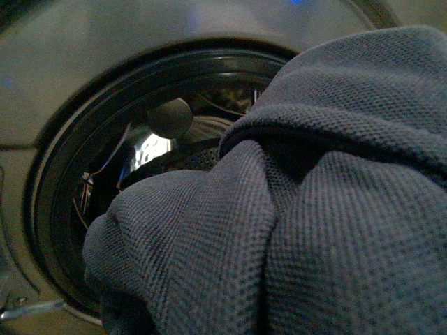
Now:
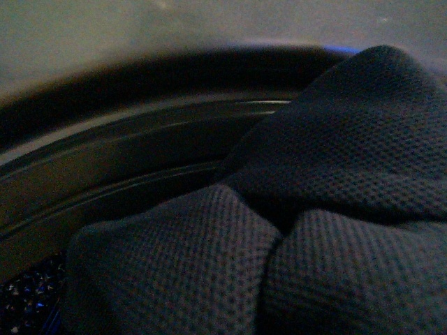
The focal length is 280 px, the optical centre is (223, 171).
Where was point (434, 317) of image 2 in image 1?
on the gripper
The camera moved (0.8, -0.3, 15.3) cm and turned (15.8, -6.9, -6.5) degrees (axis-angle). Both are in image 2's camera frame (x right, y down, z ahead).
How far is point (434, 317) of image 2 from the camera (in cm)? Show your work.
Match in image 1: it moves with the camera, so can't triangulate
Depth ≈ 4.8 cm
